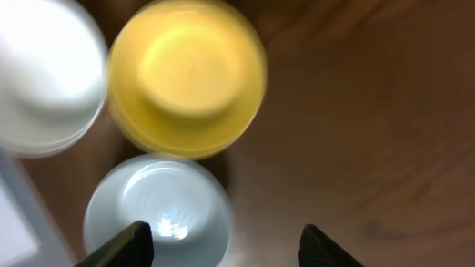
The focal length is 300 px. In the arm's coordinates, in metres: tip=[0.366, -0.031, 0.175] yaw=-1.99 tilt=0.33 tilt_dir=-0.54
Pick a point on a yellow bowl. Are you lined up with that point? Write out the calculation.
Yellow bowl: pixel (189, 66)
Going straight down, the gripper lands at: (214, 155)
Offset right in the picture ≈ -0.024 m
Offset up in the picture ≈ 0.083 m
Picture right, in the arm's axes = (cos(yaw), sin(yaw)) = (cos(-1.99), sin(-1.99)) = (-0.407, -0.913)
Picture up, in the arm's axes = (-sin(yaw), cos(yaw)) = (0.913, -0.407)
Move = offset right · picture right + offset up · picture up = -0.024 · (-0.407, -0.913) + 0.083 · (0.913, -0.407) = (0.086, -0.012) m
New position = tip + move = (0.366, -0.031) + (0.086, -0.012) = (0.452, -0.043) m
Distance to move = √(0.086² + (-0.012)²) = 0.087 m
Lined up (within 0.02 m)? 0.087 ≥ 0.02, so no
